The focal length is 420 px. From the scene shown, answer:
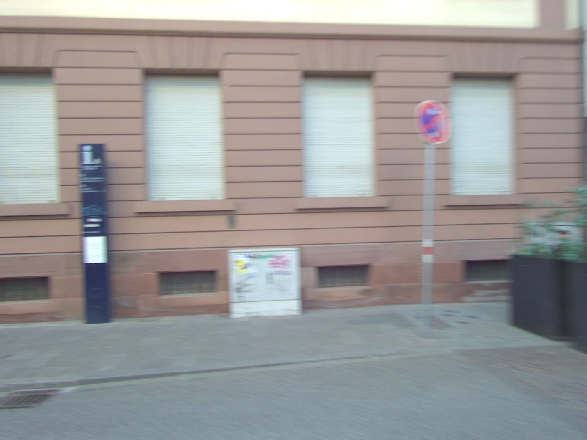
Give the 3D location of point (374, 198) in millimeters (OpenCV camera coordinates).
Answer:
(1394, -362, 7202)

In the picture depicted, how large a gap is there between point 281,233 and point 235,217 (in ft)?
2.75

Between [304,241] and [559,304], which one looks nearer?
[559,304]

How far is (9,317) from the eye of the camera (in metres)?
6.82

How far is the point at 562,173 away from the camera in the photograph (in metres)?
7.62

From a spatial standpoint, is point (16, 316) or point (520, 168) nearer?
point (16, 316)

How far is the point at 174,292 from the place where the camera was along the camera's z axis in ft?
23.2

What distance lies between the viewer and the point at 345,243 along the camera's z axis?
7245mm

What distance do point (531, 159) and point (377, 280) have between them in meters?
3.57

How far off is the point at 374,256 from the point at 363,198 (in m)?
0.99

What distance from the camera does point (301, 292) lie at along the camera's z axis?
277 inches

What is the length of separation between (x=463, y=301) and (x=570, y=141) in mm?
3499

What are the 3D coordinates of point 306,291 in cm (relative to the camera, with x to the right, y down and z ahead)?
(23, 119, 709)

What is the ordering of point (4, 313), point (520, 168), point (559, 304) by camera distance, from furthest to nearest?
point (520, 168) > point (4, 313) > point (559, 304)

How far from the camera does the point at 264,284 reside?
6.69m

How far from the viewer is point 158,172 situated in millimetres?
7196

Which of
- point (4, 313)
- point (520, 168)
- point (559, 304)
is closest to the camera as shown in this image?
point (559, 304)

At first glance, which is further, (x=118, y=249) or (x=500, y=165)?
(x=500, y=165)

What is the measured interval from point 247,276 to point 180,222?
1451mm

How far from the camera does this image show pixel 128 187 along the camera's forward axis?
6938 mm

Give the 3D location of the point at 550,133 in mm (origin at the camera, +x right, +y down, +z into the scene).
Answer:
(4715, -1532, 7621)

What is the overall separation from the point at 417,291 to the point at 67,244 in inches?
234

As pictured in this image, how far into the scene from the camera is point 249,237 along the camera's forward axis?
7084 mm
